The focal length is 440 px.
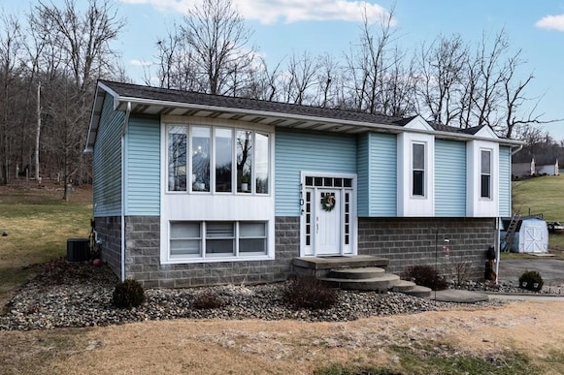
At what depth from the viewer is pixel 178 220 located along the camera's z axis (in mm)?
10014

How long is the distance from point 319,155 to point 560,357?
281 inches

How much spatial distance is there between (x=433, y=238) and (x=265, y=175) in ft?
18.9

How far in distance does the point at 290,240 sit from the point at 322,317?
3577 mm

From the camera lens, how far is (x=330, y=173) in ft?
39.4

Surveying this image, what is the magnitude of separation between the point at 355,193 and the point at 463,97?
2340cm

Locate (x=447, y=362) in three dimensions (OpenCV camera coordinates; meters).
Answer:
(2.24, 2.38, 5.99)

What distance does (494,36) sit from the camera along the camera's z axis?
104ft

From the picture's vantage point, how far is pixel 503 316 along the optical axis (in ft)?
28.6

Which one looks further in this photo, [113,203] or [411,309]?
[113,203]

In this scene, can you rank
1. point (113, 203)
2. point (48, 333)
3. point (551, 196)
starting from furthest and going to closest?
point (551, 196), point (113, 203), point (48, 333)

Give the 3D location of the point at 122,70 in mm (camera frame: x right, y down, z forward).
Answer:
(-10996, -8121, 30711)

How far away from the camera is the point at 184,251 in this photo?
10.2 meters

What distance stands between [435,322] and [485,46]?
2978 centimetres

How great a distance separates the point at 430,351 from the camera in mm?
6407

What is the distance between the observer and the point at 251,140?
10.9m

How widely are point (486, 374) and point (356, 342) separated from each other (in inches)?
70.2

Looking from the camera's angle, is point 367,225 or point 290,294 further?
point 367,225

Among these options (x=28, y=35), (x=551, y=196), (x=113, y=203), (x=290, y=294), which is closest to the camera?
(x=290, y=294)

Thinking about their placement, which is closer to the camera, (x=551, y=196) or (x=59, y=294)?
(x=59, y=294)

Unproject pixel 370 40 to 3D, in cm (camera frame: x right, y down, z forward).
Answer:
(633, -1057, 3152)

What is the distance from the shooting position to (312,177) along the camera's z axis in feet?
39.2

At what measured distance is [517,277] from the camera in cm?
1545
